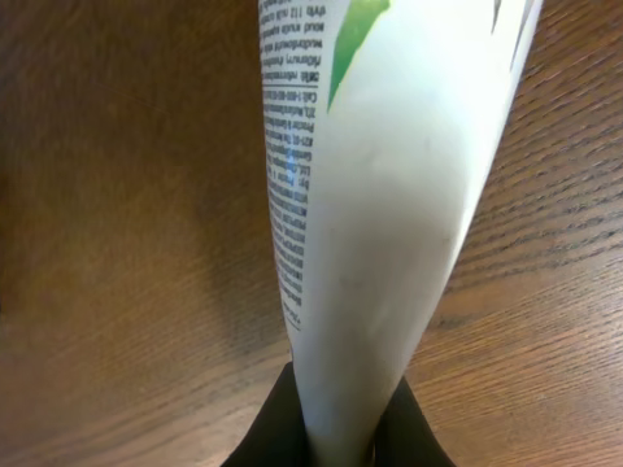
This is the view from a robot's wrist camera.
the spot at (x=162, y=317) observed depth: 19.2 cm.
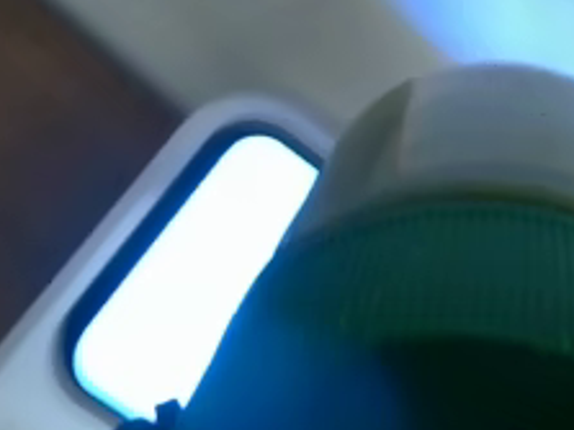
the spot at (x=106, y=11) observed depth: 31.7 cm.
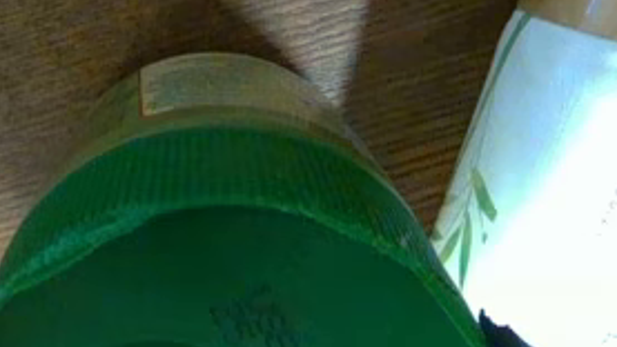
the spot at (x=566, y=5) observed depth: 13.5 cm.
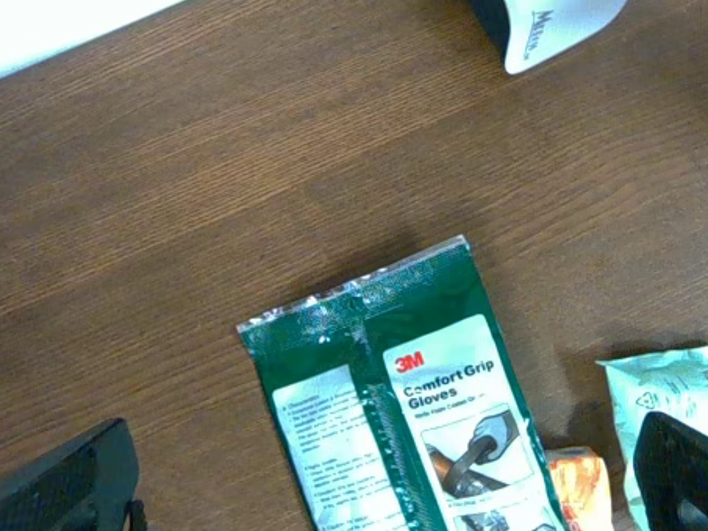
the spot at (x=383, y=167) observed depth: 32.0 cm.
